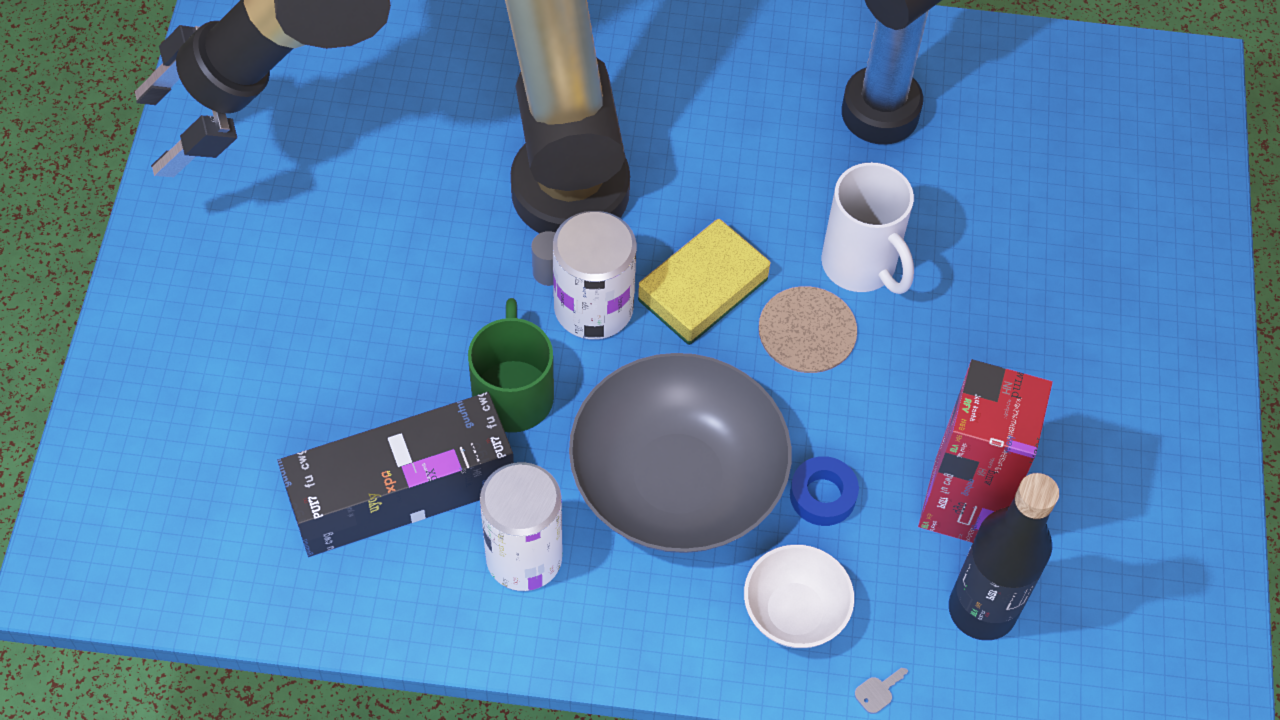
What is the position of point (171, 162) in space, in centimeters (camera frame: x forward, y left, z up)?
(163.3, 39.9, 16.8)

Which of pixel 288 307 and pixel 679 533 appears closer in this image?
pixel 679 533

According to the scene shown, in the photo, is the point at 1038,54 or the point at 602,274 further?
the point at 1038,54

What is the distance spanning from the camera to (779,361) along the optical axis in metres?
1.762

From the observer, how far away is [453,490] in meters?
1.651

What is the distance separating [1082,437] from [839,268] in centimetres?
27.0

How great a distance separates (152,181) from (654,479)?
57.5 cm

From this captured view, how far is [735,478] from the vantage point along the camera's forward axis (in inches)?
66.92

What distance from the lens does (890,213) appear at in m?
1.793

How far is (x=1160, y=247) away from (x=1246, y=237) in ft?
0.283

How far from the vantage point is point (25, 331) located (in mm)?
2770

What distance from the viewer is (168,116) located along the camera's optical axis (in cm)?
188.4

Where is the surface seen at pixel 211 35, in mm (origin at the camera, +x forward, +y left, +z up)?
(1552, 347, 262)

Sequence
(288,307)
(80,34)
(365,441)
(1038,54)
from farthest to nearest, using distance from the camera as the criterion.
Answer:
(80,34) → (1038,54) → (288,307) → (365,441)

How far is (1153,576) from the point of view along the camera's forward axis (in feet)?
5.480

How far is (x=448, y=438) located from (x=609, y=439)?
152 millimetres

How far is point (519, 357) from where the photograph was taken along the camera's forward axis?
1.747 metres
